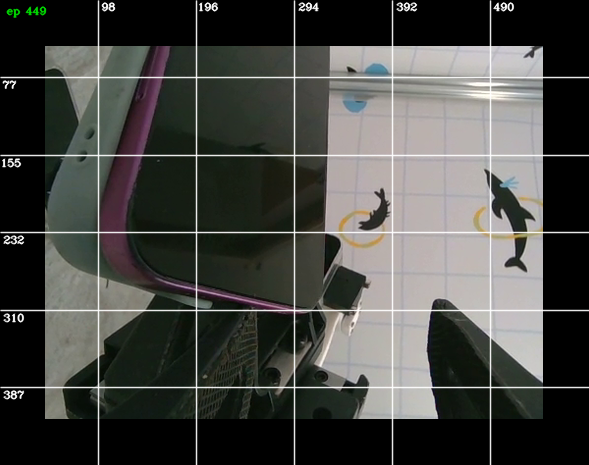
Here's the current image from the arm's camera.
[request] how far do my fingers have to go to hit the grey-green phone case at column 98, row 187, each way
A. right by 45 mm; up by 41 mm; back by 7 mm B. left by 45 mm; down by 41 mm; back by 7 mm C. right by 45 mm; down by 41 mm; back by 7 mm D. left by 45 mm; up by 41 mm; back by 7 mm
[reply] D. left by 45 mm; up by 41 mm; back by 7 mm
